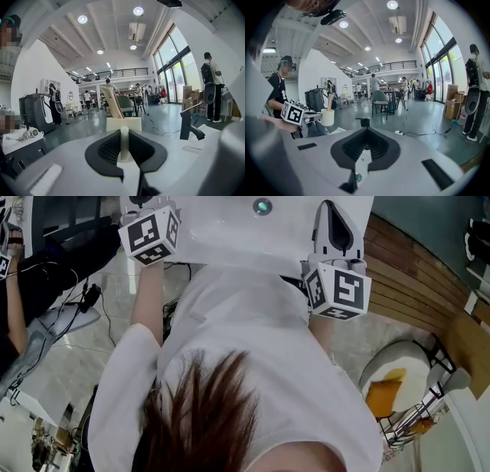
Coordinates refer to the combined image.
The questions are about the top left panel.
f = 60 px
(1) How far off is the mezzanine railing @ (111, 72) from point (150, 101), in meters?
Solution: Straight line: 5.143 m.
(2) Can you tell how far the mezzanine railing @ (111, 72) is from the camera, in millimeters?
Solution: I'd say 6616 mm.
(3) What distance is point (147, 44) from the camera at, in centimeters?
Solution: Looks like 428.9 cm.
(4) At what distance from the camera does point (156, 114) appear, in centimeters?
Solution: About 211.6 cm from the camera.
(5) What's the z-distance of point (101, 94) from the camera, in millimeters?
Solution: 6908 mm.
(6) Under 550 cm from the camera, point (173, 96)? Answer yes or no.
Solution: Yes
